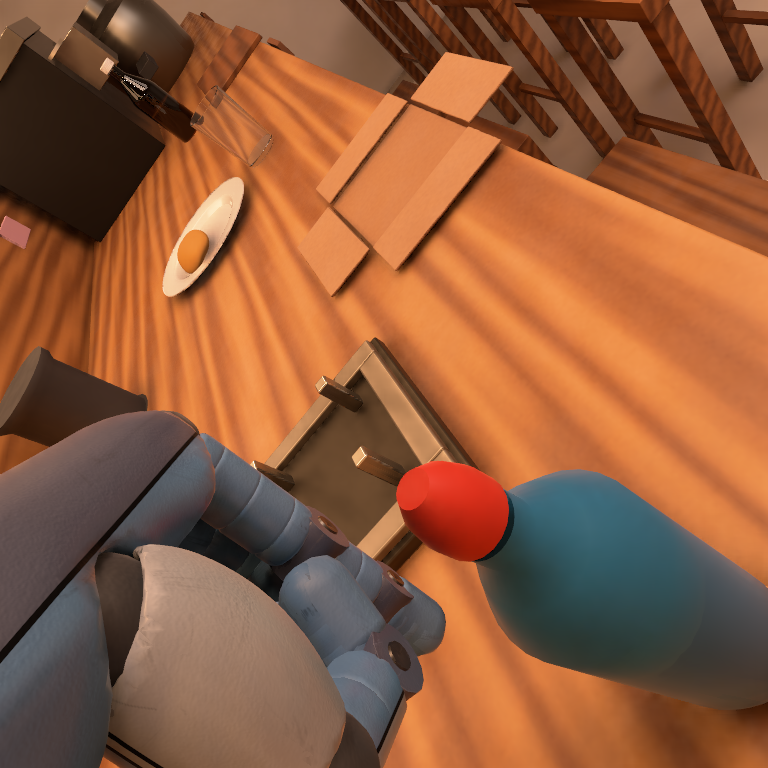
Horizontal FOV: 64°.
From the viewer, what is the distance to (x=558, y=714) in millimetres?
289

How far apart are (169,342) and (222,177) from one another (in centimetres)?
35.7

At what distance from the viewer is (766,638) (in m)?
0.21

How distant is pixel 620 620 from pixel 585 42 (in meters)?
1.68

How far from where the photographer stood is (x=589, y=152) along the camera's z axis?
2096 mm

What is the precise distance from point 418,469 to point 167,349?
835mm

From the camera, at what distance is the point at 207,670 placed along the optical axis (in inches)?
2.83

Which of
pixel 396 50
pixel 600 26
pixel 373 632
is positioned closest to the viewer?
pixel 373 632

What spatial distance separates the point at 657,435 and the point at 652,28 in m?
1.19

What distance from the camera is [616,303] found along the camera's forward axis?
1.203 ft

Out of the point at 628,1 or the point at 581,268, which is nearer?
the point at 581,268

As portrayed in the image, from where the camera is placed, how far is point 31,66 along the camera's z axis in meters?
1.42

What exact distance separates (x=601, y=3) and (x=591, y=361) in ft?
3.90

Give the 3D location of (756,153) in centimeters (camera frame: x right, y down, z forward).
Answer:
(99.3, -61.5, 163.2)

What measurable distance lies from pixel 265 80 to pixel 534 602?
48.28 inches

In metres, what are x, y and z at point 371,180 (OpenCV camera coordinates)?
(-0.013, -0.219, 0.659)

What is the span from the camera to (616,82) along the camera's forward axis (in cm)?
159.0

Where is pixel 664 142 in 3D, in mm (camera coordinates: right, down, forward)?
(860, -740, 1877)

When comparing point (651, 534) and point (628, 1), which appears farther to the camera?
point (628, 1)

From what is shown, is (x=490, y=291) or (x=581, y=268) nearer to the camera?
(x=581, y=268)

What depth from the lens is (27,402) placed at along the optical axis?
0.75 meters

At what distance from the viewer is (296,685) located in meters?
0.08

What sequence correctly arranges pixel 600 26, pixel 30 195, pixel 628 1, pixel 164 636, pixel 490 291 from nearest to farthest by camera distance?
pixel 164 636 < pixel 490 291 < pixel 628 1 < pixel 30 195 < pixel 600 26
